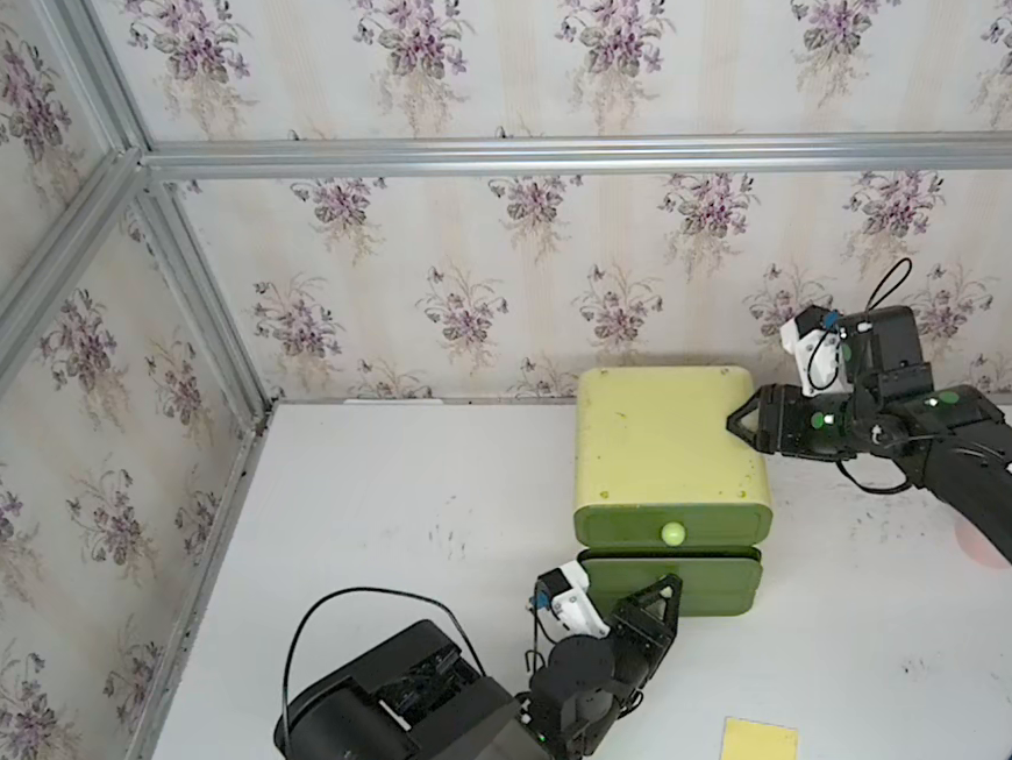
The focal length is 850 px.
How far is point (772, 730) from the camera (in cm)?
91.8
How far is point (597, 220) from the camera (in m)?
1.06
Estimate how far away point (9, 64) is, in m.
0.79
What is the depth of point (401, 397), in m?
1.26
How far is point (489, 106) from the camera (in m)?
0.95
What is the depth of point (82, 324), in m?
0.90
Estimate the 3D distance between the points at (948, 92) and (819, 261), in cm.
24.5
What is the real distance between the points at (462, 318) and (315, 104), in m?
0.32
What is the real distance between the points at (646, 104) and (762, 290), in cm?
30.0
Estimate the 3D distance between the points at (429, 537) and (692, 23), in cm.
66.4
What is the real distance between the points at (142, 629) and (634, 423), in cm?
62.5
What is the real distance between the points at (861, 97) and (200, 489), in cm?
95.5
